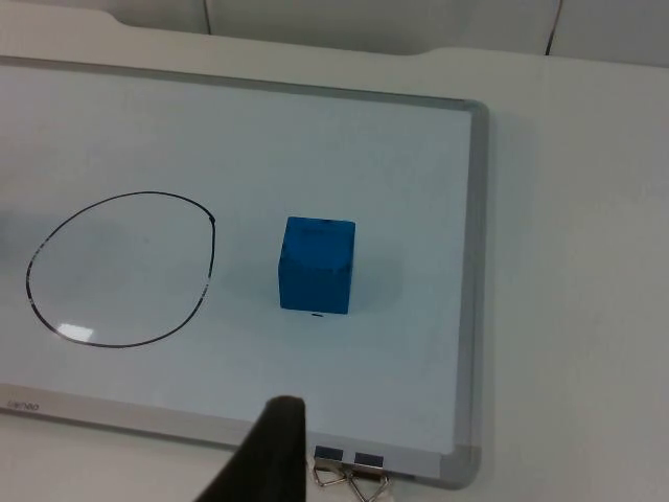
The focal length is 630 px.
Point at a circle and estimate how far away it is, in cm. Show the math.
Pixel: (117, 279)
Edge pixels: (27, 269), (211, 269)
Apparent size = 211 - 27 = 184 px
True size ≈ 14.2 cm
Distance from the camera = focal length * true size / apparent size = 630 * 14.2 / 184 = 48.6 cm
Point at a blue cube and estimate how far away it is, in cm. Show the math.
Pixel: (317, 250)
Edge pixels: (312, 310), (319, 219)
Apparent size = sqrt((319 - 312)^2 + (310 - 219)^2) = 91 px
True size ≈ 6.6 cm
Distance from the camera = focal length * true size / apparent size = 630 * 6.6 / 91 = 45.7 cm
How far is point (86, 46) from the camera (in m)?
0.716
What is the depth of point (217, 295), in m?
0.479
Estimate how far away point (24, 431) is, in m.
0.414
